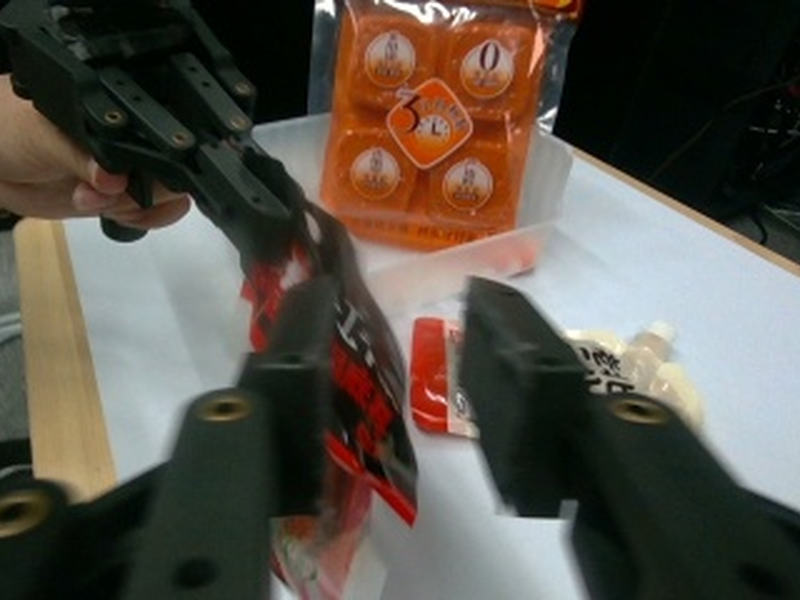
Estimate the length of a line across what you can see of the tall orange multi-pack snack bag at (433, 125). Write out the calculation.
Real size ≈ 15.8 cm
Endpoints: (331, 125), (548, 125)
Size in the image = 548 − 331 = 217 px
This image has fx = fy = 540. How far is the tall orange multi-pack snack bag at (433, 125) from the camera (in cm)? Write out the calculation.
Distance from the camera = focal length × real size / size in the image = 540 × 15.8 / 217 = 39.3 cm
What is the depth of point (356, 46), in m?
0.382
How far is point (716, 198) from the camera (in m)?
1.529
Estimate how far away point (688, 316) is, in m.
0.378
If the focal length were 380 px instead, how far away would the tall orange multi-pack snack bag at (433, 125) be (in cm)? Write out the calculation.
Distance from the camera = focal length × real size / size in the image = 380 × 15.8 / 217 = 27.7 cm
